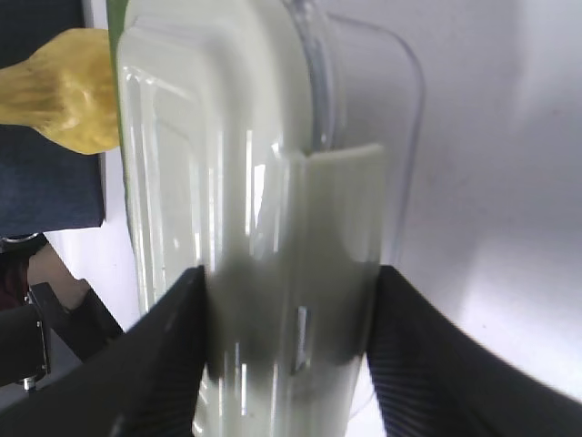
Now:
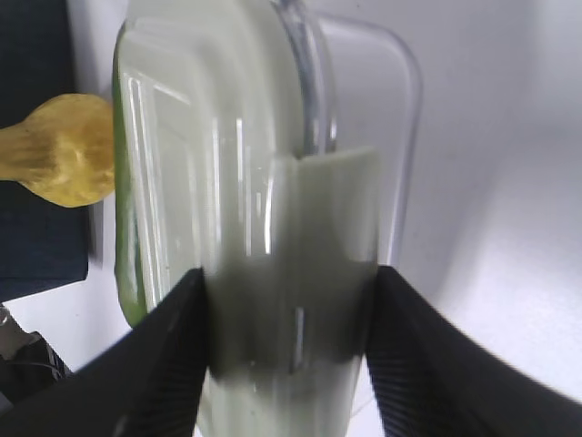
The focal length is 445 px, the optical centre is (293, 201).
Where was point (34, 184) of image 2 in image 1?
[45, 129]
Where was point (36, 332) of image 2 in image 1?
[84, 281]
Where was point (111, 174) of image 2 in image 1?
hidden
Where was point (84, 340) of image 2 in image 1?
[122, 289]
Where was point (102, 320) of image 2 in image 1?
[135, 271]
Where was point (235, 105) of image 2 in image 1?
moved
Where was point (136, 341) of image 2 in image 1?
on the gripper
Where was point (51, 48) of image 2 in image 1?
out of view
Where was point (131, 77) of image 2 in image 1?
moved
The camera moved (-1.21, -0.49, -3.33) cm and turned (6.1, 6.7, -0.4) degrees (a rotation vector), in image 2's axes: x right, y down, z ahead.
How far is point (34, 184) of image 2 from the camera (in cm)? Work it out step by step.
Same point in image 1: (45, 129)
Lens distortion: small
With the camera's turn undone = (45, 129) rotated by (-6.1, -6.7, 0.4) degrees = (-24, 171)
Shift in x = -24 - 34 = -58 px
Pixels from centre = -24 - 293 = -317 px
Depth = (focal length · move right - pixels from centre · move ahead) / shift = (445 · (-1.21) - (-317) · (-3.33)) / (-58) = (-538.45 - 1055.61) / (-58) = -1594.06 / (-58) = 27.5 cm
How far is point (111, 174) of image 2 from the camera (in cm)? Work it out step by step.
Same point in image 1: hidden, so can't triangulate
Depth by eye ≈ 28.6 cm
